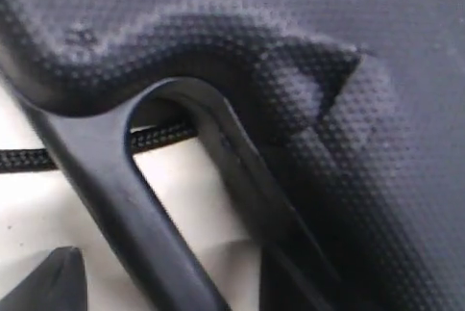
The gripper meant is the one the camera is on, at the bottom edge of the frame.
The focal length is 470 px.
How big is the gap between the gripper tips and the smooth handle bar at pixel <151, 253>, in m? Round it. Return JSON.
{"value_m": 0.03}
